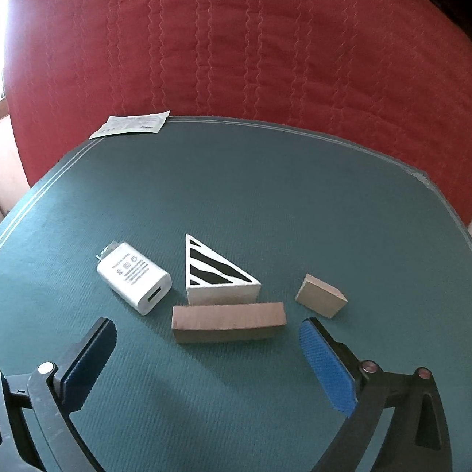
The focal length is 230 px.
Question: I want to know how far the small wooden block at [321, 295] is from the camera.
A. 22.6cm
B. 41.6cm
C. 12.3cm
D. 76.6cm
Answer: C

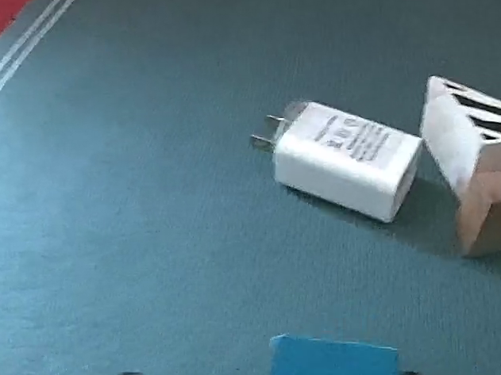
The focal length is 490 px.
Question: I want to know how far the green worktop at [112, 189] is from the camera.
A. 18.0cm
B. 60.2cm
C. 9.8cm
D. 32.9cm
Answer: A

